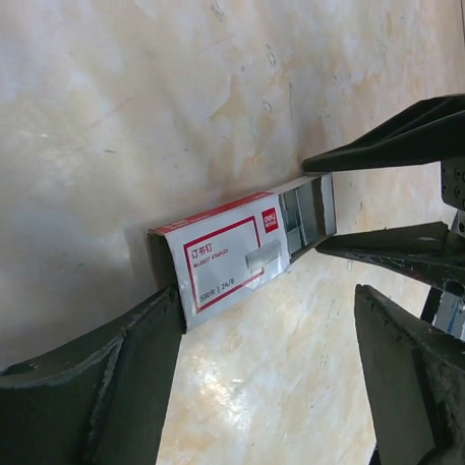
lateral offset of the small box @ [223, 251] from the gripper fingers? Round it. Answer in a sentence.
It comes to 2 cm to the left.

